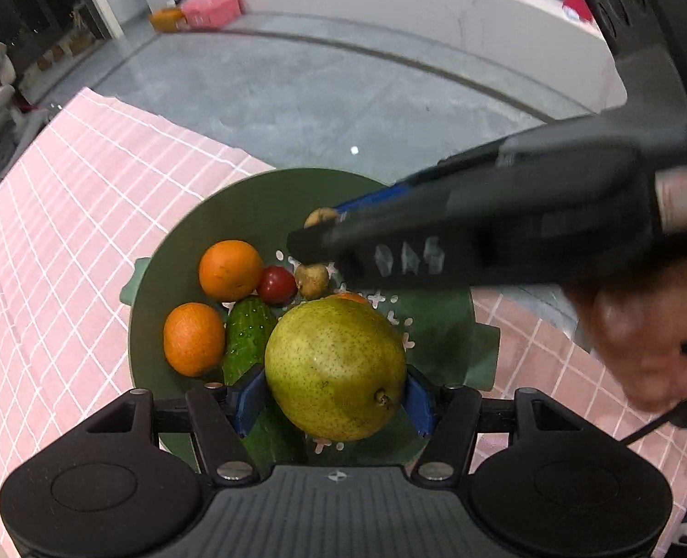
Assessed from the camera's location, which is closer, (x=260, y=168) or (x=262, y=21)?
(x=260, y=168)

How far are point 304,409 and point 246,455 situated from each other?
53 millimetres

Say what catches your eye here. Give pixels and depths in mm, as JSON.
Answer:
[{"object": "small brown fruit", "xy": [312, 280], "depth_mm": 227}, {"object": "green bowl", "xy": [243, 190], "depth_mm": 200}, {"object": "large yellow-green pear", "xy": [335, 369], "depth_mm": 113}, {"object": "cucumber", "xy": [249, 337], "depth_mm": 188}, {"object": "small red fruit", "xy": [276, 284], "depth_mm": 228}]

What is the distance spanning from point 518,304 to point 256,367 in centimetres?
19.7

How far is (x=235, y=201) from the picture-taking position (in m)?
0.20

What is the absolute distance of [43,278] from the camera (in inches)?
11.29

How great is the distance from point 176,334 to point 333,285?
10.9 centimetres

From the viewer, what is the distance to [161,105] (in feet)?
3.45

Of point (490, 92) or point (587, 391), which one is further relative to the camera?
point (490, 92)

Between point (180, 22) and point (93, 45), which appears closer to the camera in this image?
point (180, 22)

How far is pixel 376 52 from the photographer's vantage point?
1.04 metres

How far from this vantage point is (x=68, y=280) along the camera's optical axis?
0.28 m

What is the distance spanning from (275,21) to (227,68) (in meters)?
0.43

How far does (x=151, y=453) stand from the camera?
0.06m

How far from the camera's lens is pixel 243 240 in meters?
0.22

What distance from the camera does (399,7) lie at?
0.99m

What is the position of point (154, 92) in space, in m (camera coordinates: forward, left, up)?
(1.111, 0.780, 0.785)

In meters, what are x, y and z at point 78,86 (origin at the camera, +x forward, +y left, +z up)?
(1.368, 1.617, 1.202)
